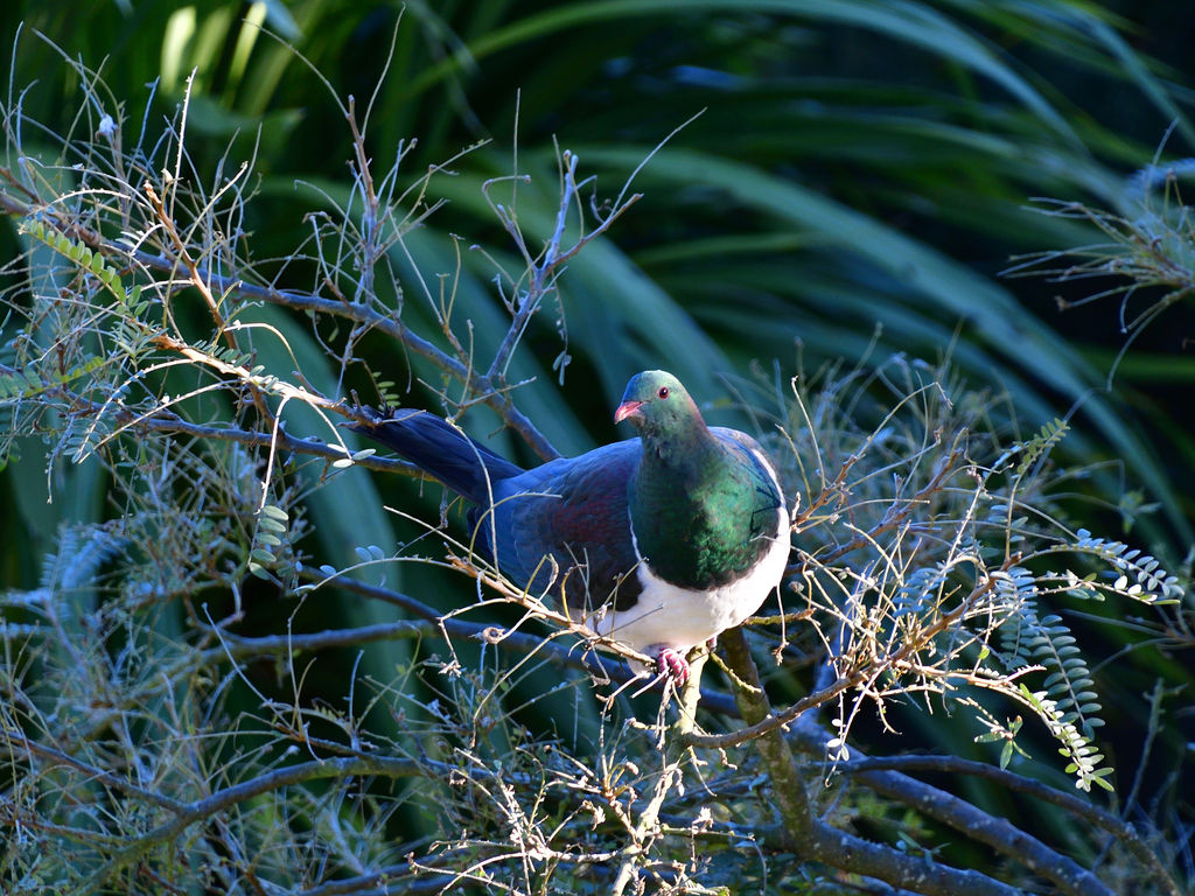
What's the z-distance of the bird located at [624, 517] from the camera, in metres? Return JSON.
Answer: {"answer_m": 1.40}
